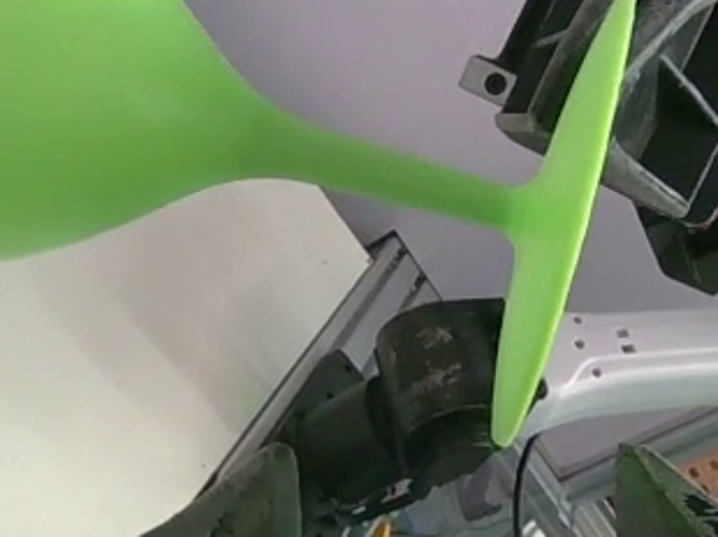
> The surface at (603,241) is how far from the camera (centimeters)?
73.5 centimeters
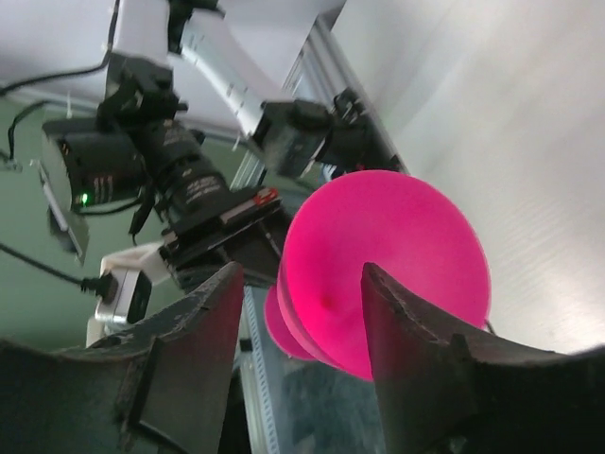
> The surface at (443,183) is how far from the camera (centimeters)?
38.7 centimeters
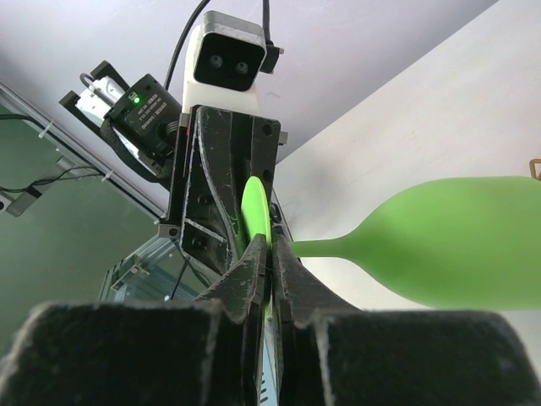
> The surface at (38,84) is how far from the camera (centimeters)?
66.1 centimeters
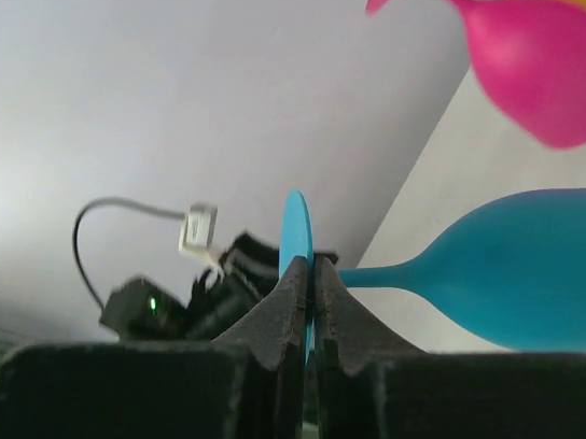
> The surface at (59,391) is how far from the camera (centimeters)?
3.3 centimeters
